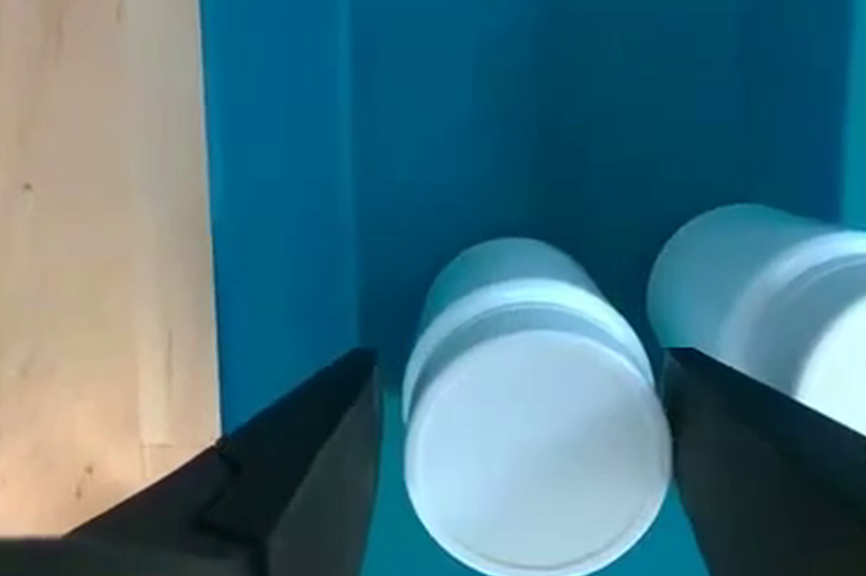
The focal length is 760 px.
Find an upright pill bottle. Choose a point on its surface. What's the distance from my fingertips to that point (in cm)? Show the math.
Where the fingertips would meet: pixel (541, 391), depth ≈ 10.9 cm
Upright pill bottle: pixel (531, 404), depth ≈ 9.6 cm
Forward = object depth - fingertip depth = 9.6 - 10.9 = -1.3 cm
Right of the fingertips ≈ -0.3 cm
Down from the fingertips ≈ -0.1 cm
Total distance = √(forward² + right² + down²) = √((-1.3)² + (-0.3)² + (-0.1)²) = 1.3 cm
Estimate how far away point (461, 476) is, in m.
0.097
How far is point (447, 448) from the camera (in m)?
0.097
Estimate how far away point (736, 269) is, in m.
0.129
